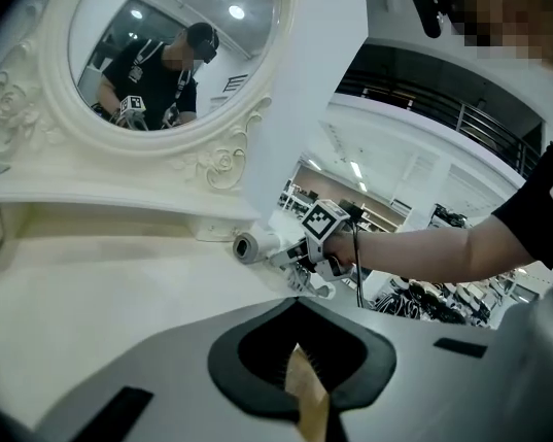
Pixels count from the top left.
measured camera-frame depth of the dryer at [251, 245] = 0.4 meters
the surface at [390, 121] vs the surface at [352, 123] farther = The surface at [352, 123]
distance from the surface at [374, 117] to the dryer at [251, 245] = 2.9 meters
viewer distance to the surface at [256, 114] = 0.4 meters
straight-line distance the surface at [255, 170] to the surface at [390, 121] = 2.6 meters
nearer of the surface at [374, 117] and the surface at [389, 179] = The surface at [374, 117]
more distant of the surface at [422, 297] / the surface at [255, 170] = The surface at [422, 297]
